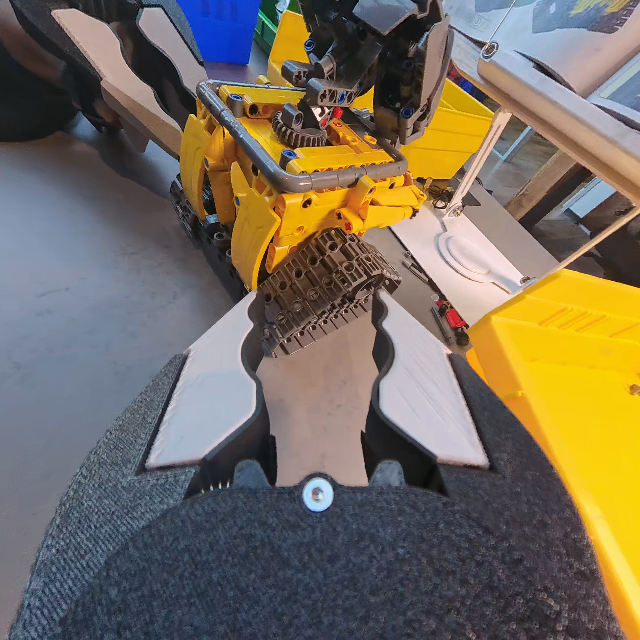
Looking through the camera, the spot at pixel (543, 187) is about 194.6 centimetres away.
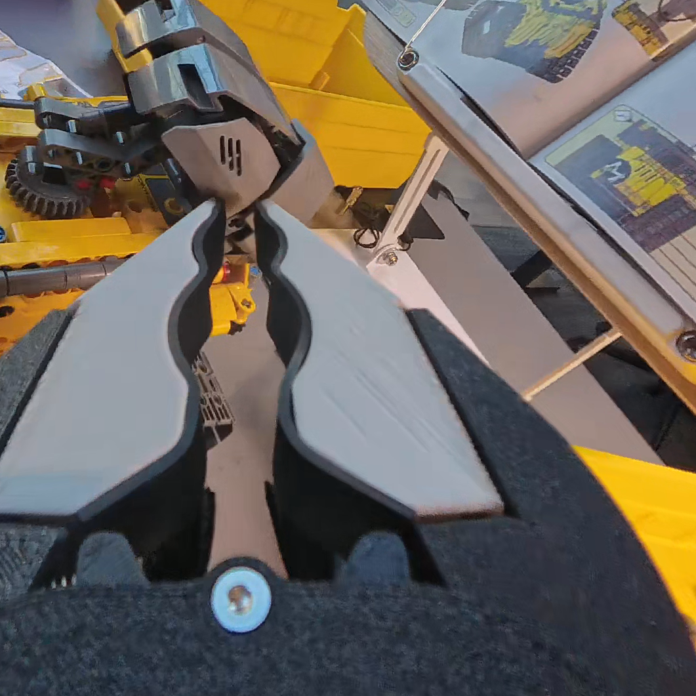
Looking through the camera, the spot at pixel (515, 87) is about 25.8 centimetres away.
